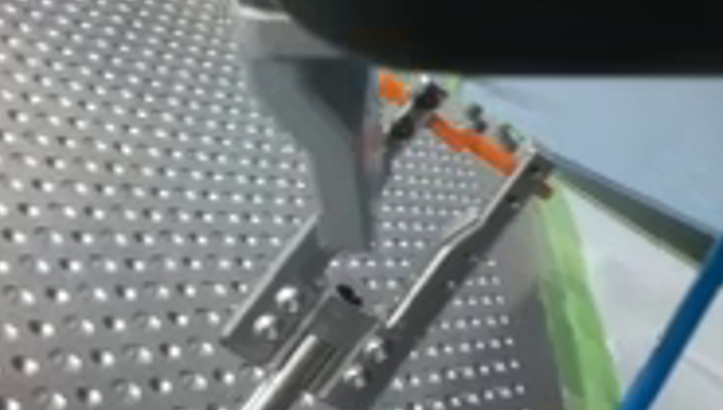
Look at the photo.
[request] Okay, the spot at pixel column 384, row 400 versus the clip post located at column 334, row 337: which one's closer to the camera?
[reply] The clip post located at column 334, row 337
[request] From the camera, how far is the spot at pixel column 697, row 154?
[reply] 1041 mm
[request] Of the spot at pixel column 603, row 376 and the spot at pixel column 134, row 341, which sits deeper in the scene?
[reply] The spot at pixel column 603, row 376
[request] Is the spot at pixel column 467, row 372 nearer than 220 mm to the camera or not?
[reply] No
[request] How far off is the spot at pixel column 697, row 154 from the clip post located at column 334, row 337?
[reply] 876 mm
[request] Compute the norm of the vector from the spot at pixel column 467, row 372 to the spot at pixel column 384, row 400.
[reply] 75 mm
